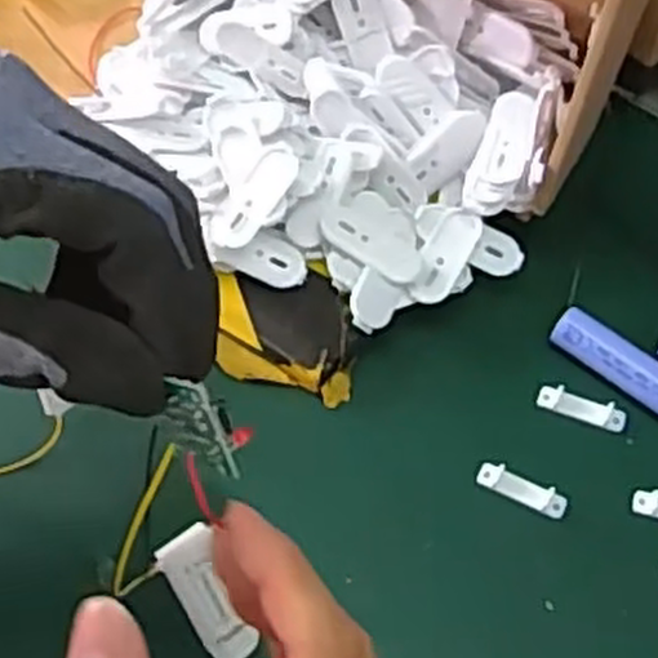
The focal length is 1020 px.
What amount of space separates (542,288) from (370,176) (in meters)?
0.09

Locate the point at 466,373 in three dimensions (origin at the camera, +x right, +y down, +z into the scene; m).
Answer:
(0.060, 0.020, 0.442)

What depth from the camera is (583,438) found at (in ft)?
1.39

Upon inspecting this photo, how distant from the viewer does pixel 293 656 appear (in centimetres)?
23.6

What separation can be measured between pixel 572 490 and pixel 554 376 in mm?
54

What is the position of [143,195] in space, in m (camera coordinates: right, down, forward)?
(-0.042, -0.030, 0.241)

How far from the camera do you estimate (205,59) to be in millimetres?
490

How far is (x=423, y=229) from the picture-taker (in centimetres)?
45.4

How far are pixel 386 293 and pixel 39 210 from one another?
22.0 cm

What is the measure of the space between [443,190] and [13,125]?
261mm

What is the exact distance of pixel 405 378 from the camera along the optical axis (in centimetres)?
44.1

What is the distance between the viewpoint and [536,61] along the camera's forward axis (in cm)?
44.8

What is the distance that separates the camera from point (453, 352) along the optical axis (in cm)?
44.7

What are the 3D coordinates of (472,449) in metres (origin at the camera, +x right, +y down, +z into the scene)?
(0.060, 0.051, 0.422)

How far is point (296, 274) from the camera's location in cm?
44.7

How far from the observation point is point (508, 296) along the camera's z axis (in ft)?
1.50
